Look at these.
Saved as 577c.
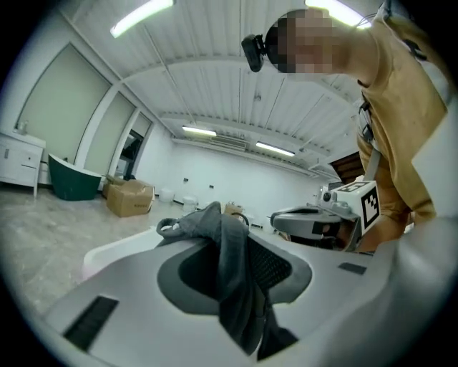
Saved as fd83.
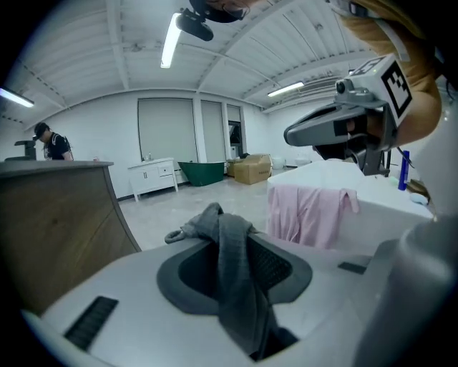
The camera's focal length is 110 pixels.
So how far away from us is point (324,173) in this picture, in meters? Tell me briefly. The depth of point (324,173) is 1.23 m.
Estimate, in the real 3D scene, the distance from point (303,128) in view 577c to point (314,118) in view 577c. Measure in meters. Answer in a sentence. In the real scene, point (303,128) in view 577c and point (314,118) in view 577c are separated by 0.46 m, point to point.
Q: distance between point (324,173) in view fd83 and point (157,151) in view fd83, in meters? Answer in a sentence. The straight-line distance between point (324,173) in view fd83 and point (157,151) in view fd83 is 3.56 m.
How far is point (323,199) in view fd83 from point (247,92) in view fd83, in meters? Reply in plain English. Straight-line distance, point (323,199) in view fd83 to point (247,92) in view fd83: 4.24 m.
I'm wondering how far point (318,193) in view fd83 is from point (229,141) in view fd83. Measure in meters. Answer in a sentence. Point (229,141) in view fd83 and point (318,193) in view fd83 sit about 3.58 m from each other.
